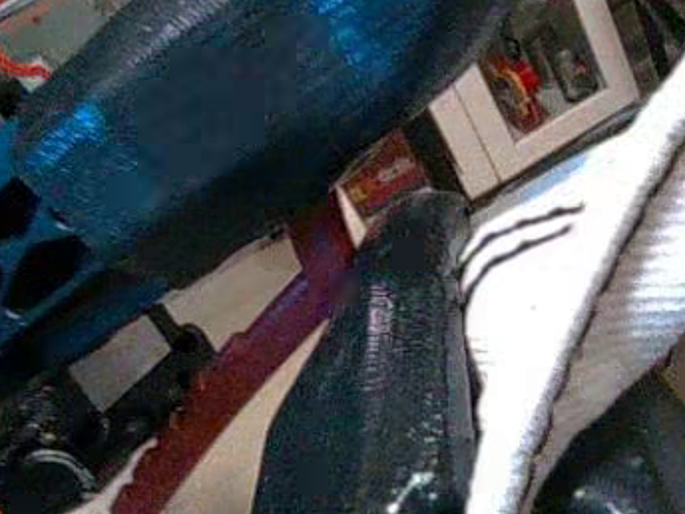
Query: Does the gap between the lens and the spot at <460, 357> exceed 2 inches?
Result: Yep
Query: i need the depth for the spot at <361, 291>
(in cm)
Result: About 7.0 centimeters
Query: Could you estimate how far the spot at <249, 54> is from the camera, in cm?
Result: About 7.1 centimeters
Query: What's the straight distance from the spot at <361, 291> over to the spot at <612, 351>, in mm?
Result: About 21 millimeters
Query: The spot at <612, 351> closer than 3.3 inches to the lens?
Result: Yep
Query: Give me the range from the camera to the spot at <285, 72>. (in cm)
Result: About 7.2 centimeters
